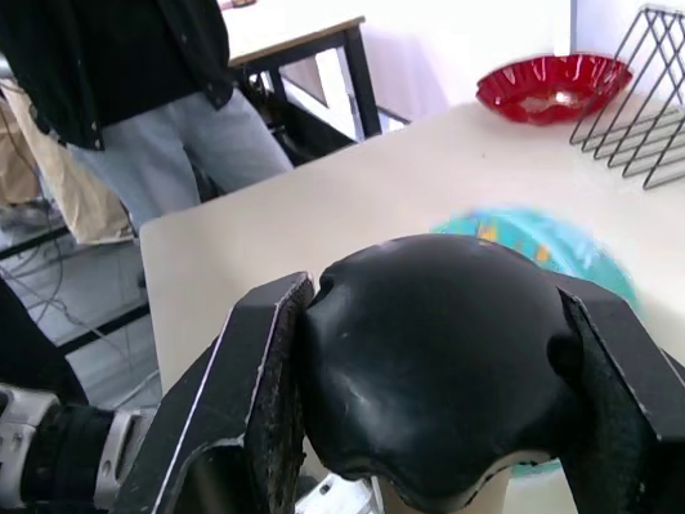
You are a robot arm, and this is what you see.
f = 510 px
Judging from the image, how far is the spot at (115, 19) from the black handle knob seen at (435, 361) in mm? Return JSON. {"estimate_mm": 1069}
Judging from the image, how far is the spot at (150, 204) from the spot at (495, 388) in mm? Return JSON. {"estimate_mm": 1181}
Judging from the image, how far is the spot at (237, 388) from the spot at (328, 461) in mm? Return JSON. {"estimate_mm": 19}
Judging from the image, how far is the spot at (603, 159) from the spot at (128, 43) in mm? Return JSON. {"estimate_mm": 858}
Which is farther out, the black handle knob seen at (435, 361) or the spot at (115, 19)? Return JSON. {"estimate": "spot at (115, 19)"}
